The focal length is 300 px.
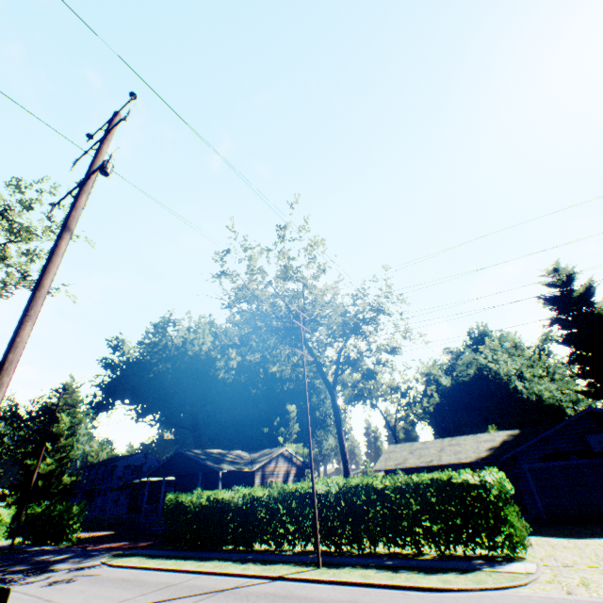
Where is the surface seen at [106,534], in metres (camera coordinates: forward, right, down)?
(28.73, -18.54, 22.22)

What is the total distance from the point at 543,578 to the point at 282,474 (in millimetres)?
29248

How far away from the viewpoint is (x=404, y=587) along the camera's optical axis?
30.8 feet

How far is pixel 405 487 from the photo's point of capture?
13.3 meters

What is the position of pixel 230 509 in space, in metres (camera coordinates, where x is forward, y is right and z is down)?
(17.55, -4.14, 12.09)

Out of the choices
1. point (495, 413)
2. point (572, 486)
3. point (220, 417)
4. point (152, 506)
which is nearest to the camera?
point (572, 486)

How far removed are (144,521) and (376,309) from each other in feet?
108

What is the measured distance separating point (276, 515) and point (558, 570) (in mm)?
11719

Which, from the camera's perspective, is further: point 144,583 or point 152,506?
point 152,506

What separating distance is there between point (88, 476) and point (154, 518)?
40.7 m

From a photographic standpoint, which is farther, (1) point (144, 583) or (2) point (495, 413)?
(2) point (495, 413)

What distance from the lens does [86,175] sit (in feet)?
22.5

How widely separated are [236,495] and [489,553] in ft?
41.4

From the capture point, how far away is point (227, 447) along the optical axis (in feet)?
204

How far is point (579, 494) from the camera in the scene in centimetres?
1741

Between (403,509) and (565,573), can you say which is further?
(403,509)

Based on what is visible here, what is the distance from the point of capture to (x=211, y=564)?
13.8m

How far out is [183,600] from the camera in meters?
9.90

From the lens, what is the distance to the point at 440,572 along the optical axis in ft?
33.6

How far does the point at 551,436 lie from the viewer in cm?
1898

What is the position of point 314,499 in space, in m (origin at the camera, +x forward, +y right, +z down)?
(12.97, 0.55, 8.53)

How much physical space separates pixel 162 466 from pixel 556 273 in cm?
5158

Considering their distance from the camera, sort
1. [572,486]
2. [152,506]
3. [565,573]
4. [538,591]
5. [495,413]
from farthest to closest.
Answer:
[495,413] > [152,506] > [572,486] > [565,573] > [538,591]
